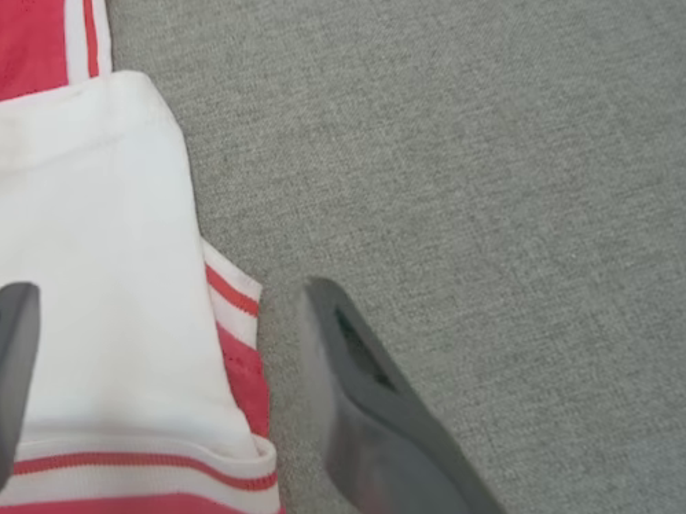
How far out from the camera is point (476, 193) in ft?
0.601

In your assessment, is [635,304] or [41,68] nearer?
[635,304]

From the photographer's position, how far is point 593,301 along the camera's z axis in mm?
172

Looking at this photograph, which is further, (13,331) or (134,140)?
(134,140)

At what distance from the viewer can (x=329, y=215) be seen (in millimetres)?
179

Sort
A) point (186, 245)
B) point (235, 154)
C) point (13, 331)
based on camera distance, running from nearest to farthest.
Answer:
point (13, 331), point (186, 245), point (235, 154)

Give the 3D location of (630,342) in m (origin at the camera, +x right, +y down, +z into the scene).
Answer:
(0.063, 0.019, 0.168)

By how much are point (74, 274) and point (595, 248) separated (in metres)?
0.127

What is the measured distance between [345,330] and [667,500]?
9.3 cm

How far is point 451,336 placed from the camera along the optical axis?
0.549 ft

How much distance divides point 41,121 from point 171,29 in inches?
2.10

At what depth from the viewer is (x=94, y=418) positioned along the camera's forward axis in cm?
14.1

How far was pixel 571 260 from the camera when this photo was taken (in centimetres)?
17.6

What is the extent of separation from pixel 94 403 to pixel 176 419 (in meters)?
0.020

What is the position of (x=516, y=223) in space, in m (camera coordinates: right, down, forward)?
(0.041, -0.008, 0.180)

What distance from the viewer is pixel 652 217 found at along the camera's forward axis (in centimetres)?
18.2

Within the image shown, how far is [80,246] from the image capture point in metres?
0.165

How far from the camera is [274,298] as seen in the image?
0.169 m

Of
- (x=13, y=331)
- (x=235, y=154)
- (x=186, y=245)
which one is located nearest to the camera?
(x=13, y=331)

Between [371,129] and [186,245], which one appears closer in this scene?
[186,245]

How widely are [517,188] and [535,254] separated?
1.9 cm

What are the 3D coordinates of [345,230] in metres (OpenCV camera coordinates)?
(0.000, -0.007, 0.177)

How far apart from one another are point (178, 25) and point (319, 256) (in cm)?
9.3
